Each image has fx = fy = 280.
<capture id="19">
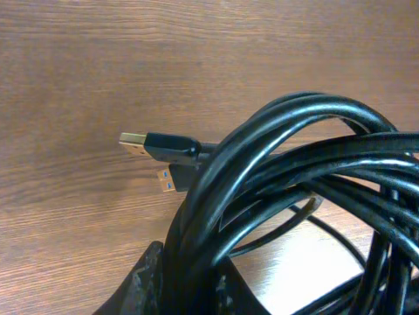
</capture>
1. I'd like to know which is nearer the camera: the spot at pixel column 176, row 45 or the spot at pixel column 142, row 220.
The spot at pixel column 142, row 220
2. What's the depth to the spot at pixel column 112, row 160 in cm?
29.0 centimeters
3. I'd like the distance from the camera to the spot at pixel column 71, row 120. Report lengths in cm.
28.4 centimeters
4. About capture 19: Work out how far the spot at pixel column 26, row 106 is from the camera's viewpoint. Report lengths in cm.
27.2 centimeters
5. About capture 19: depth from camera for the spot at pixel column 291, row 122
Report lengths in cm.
8.9 centimeters
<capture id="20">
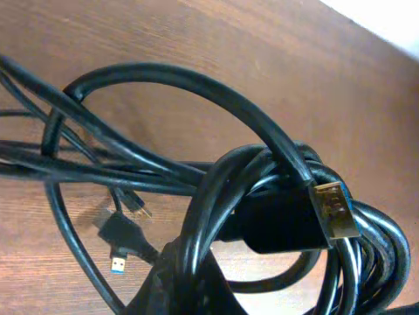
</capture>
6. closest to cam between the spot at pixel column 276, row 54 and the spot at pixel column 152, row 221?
The spot at pixel column 152, row 221
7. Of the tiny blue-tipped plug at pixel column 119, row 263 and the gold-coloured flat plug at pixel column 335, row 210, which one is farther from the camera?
The tiny blue-tipped plug
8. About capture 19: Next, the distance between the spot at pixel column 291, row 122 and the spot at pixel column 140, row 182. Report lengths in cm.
23.1 centimeters
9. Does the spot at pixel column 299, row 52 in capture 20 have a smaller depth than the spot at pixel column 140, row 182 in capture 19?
No
